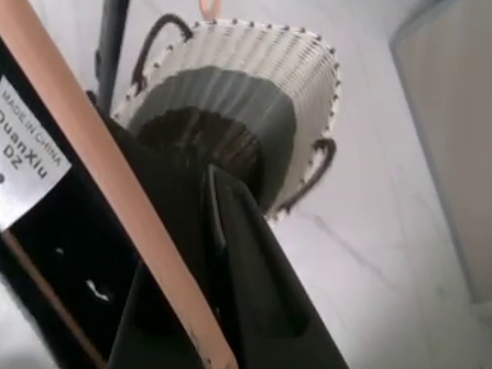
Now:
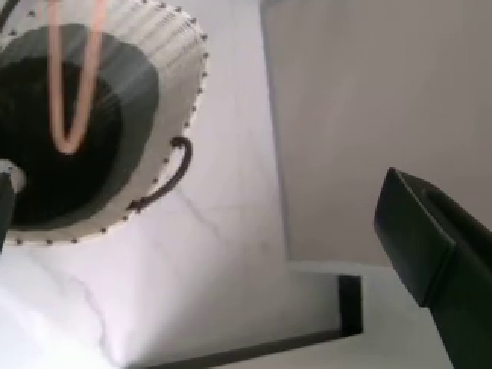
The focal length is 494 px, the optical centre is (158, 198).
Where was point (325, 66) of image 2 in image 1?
[474, 83]
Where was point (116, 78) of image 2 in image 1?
[253, 117]
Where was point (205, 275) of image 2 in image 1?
[375, 322]
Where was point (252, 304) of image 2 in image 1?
[439, 356]
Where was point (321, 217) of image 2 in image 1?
out of view
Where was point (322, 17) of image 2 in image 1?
[459, 37]
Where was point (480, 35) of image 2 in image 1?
out of view
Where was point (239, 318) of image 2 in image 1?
out of view
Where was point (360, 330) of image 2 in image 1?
out of view
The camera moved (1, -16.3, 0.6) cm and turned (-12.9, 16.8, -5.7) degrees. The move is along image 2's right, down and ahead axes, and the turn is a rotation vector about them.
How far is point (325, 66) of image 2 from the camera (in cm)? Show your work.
In image 1: (474, 83)
Lens distortion: small
Corrected for the turn = (474, 83) rotated by (12.9, -16.8, 5.7) degrees = (326, 6)
Parallax in y = 6 − 66 = -60 px
Pixels from centre = 6 − 198 = -192 px
Depth = (focal length × move down − pixels from centre × move ahead) / parallax = (494 × (-16.3) − (-192) × 0.6) / (-60) = (-8052.2 − (-115.2)) / (-60) = -7937 / (-60) = 132.3 cm
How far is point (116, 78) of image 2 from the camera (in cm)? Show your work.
In image 1: (253, 117)
Lens distortion: small
Corrected for the turn = (253, 117) rotated by (12.9, -16.8, 5.7) degrees = (122, 1)
Parallax in y = 1 − 78 = -77 px
Pixels from centre = 1 − 198 = -197 px
Depth = (focal length × move down − pixels from centre × move ahead) / parallax = (494 × (-16.3) − (-197) × 0.6) / (-77) = (-8052.2 − (-118.2)) / (-77) = -7934 / (-77) = 103.0 cm
